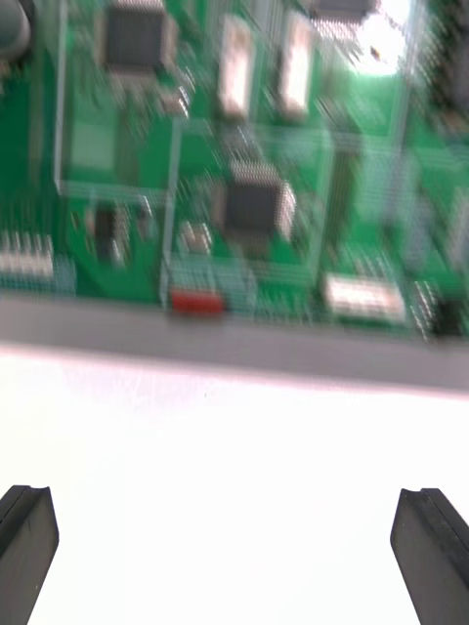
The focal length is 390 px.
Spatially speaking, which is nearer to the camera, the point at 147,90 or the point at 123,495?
the point at 147,90

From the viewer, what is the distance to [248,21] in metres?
0.06

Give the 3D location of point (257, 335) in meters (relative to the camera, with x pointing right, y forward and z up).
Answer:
(0.005, 0.071, -0.004)

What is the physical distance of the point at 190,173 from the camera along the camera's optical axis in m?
0.07

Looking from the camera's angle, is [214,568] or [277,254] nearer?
[277,254]

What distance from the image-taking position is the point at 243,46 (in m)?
0.06

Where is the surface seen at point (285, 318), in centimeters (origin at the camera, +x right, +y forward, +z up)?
(1.0, 7.0, -0.1)

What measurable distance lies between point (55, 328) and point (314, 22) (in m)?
0.07

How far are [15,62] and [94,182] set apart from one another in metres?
0.02

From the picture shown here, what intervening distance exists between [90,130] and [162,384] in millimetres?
145

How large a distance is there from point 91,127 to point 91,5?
0.02m

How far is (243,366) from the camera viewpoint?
0.07 metres

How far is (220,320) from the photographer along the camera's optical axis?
71 mm

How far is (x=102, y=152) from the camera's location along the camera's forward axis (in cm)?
6.6

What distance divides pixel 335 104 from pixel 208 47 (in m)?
0.02

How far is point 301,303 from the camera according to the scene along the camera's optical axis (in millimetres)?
70

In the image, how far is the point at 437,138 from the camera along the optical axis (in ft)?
0.21

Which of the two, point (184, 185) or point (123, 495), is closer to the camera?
point (184, 185)

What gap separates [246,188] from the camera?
0.220 feet

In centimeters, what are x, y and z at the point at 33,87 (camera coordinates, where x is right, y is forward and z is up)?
(-3.3, 6.5, 3.9)
